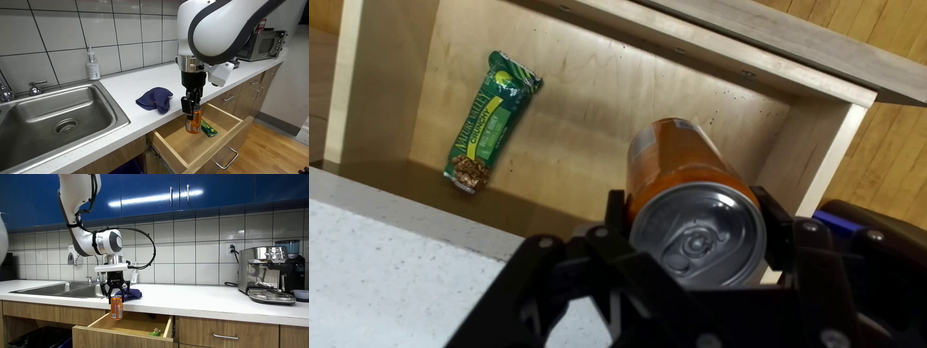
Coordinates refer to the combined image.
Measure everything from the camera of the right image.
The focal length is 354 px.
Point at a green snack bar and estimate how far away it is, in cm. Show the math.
Position in the image: (490, 126)
Endpoints: (453, 182), (519, 64)
Apparent size = √((519 - 453)² + (182 - 64)²) = 135 px
Real size ≈ 13.1 cm
Distance = focal length · real size / apparent size = 354 · 13.1 / 135 = 34.4 cm
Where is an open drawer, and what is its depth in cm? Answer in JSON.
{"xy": [579, 126], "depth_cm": 34.8}
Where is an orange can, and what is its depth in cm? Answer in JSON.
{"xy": [686, 203], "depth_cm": 13.9}
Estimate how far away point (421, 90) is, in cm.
34.5
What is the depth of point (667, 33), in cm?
23.6
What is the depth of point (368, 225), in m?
0.208
